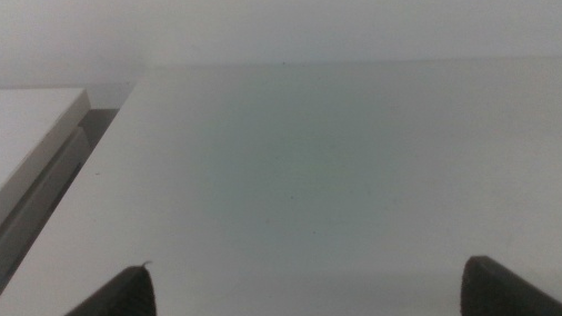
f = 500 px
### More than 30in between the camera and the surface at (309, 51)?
No.

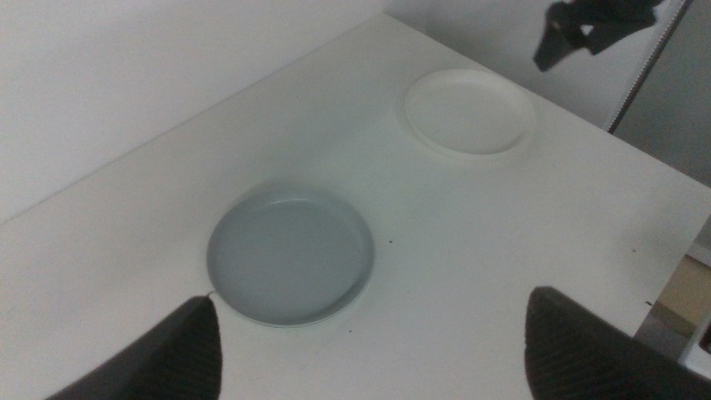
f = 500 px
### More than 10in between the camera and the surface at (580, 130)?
Yes.

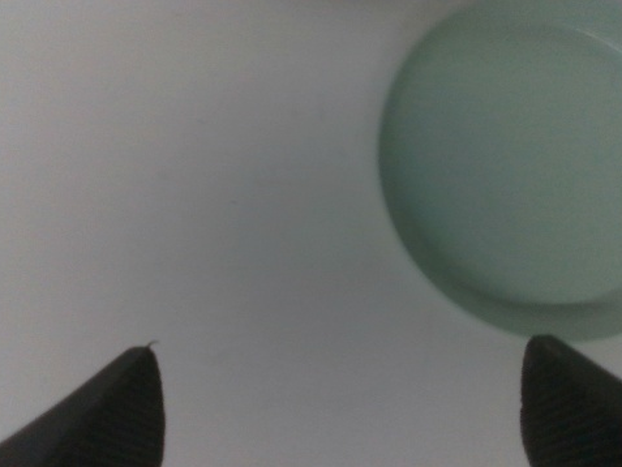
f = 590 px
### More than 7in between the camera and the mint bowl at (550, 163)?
Yes.

